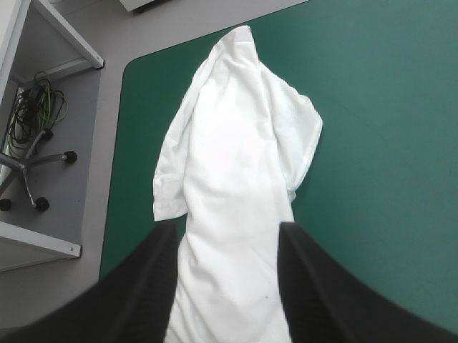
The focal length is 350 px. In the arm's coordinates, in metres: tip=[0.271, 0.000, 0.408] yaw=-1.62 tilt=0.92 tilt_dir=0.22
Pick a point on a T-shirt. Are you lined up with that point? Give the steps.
T-shirt: at (236, 158)
Spot straight below the gripper: (332, 317)
Offset right in the image ~ -0.091 m
Offset up in the image ~ 0.204 m
Image right, in the arm's axes = (cos(yaw), sin(yaw)) = (cos(-1.62), sin(-1.62)) = (-0.049, -0.999)
Image up, in the arm's axes = (-sin(yaw), cos(yaw)) = (0.999, -0.049)
Move = offset right * image right + offset up * image up = -0.091 * (-0.049, -0.999) + 0.204 * (0.999, -0.049) = (0.208, 0.081) m
New position = tip + move = (0.271, 0.000) + (0.208, 0.081) = (0.479, 0.081) m
Length of the move = sqrt(0.208**2 + 0.081**2) = 0.223 m
Lined up (within 0.02 m)? 0.223 >= 0.02, so no
